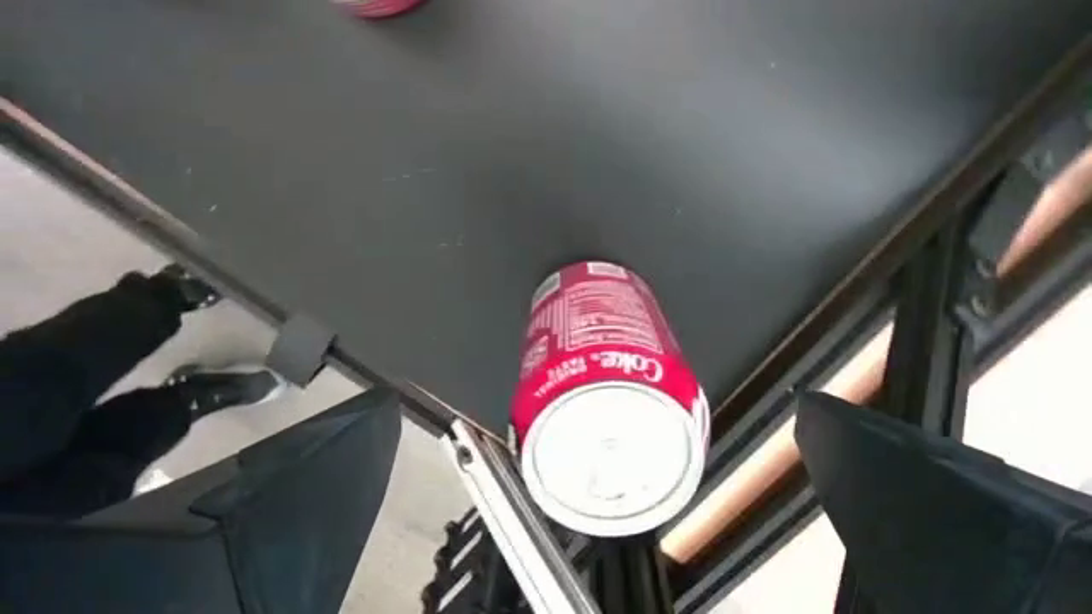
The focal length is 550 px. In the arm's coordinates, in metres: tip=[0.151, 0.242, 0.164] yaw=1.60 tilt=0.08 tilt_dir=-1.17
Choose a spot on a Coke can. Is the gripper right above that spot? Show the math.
Coke can: at (608, 401)
Going straight down, the gripper lands at: (596, 216)
Error right in the image ≈ 0.004 m
Error up in the image ≈ -0.028 m
Image right, in the arm's axes = (cos(yaw), sin(yaw)) = (cos(1.60), sin(1.60)) = (-0.029, 1.000)
Image up, in the arm's axes = (-sin(yaw), cos(yaw)) = (-1.000, -0.029)
Move = error right * image right + error up * image up = 0.004 * (-0.029, 1.000) + (-0.028) * (-1.000, -0.029) = (0.028, 0.005) m
Goal = tip + move = (0.151, 0.242) + (0.028, 0.005) = (0.179, 0.247) m
Length of the move = sqrt(0.028^2 + 0.005^2) = 0.028 m
Lined up (within 0.02 m)? 0.028 >= 0.02, so no
